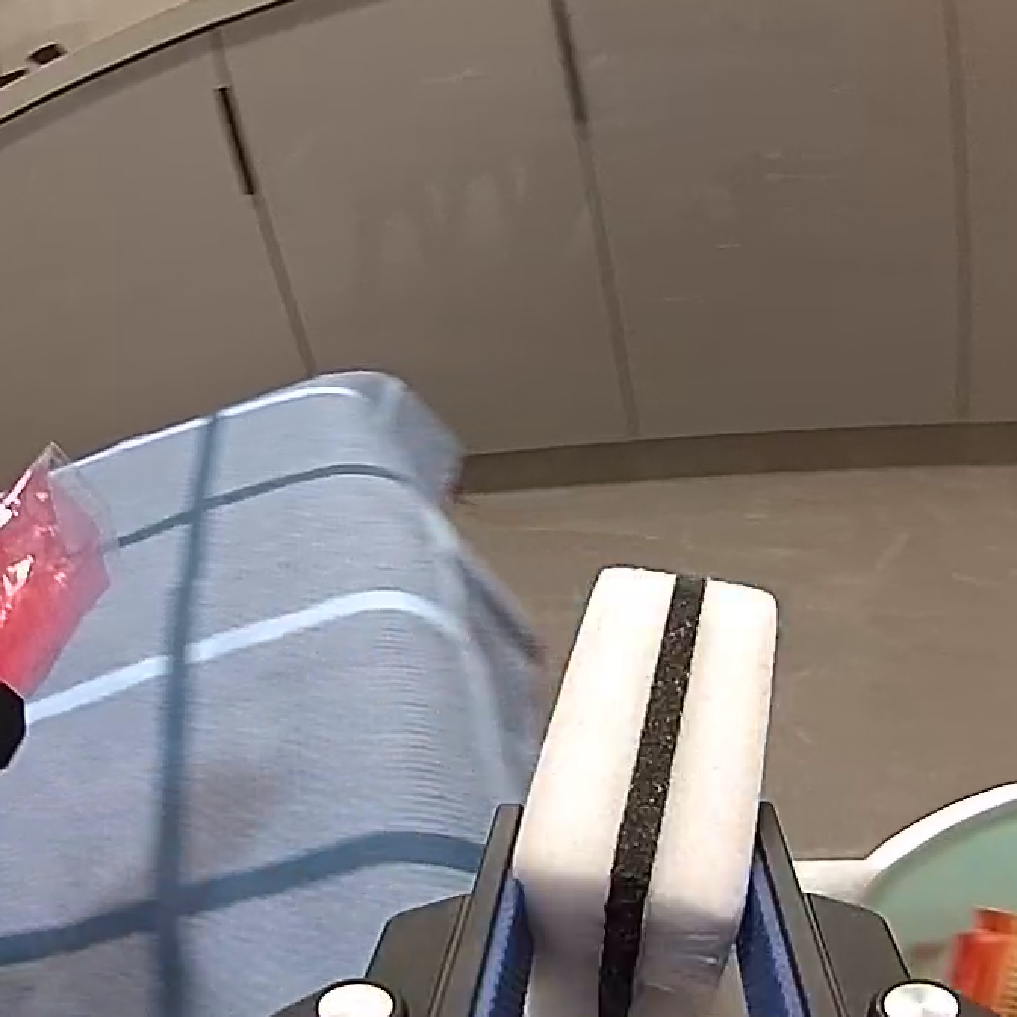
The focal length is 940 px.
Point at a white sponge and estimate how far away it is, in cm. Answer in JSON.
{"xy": [654, 774], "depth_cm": 11.0}
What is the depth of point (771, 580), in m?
1.071
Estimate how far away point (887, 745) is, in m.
0.854
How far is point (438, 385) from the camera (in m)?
1.197
